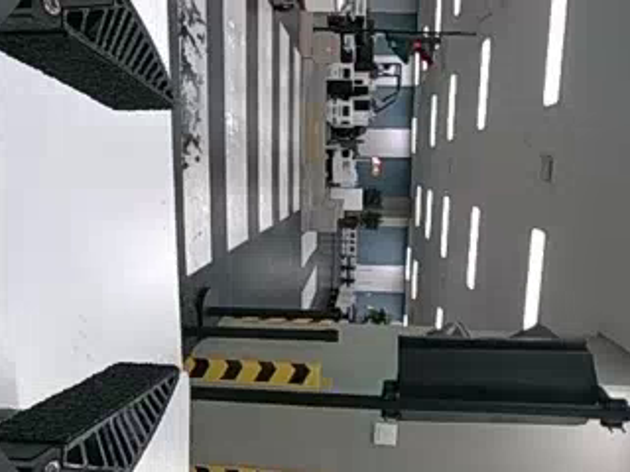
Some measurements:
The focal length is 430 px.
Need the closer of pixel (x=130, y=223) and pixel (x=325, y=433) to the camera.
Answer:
pixel (x=130, y=223)
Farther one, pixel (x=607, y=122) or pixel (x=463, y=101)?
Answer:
pixel (x=463, y=101)
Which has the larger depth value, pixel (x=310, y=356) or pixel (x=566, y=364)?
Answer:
pixel (x=310, y=356)
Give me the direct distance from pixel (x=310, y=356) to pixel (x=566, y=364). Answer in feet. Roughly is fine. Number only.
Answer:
5
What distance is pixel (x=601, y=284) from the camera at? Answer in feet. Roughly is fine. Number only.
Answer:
9
